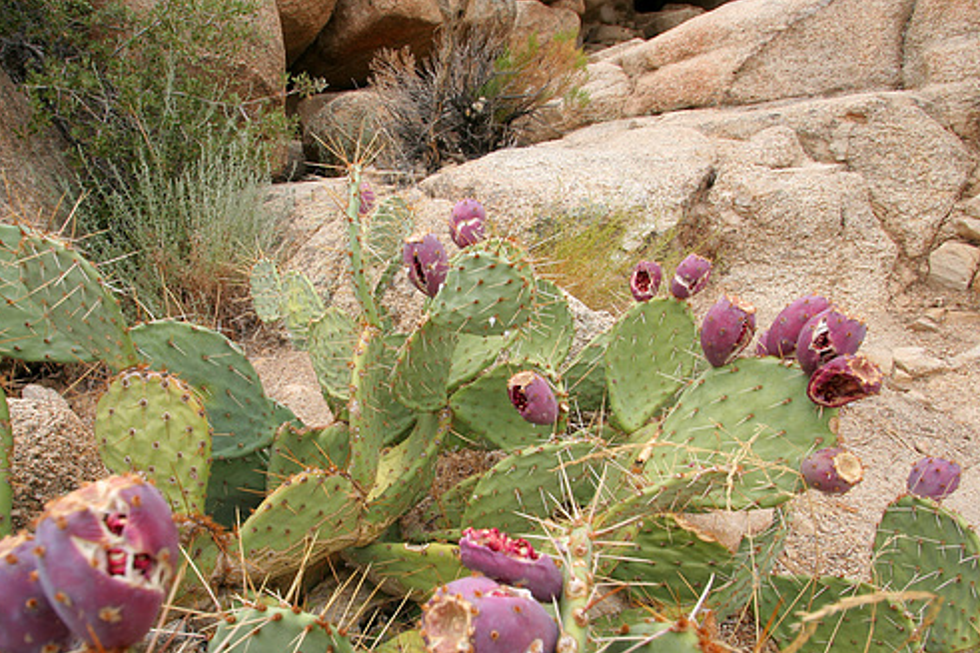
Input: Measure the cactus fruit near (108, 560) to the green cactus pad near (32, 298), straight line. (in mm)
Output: 418 mm
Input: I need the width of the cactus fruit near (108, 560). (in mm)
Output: 44 mm
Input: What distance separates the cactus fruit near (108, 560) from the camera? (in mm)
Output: 242 mm
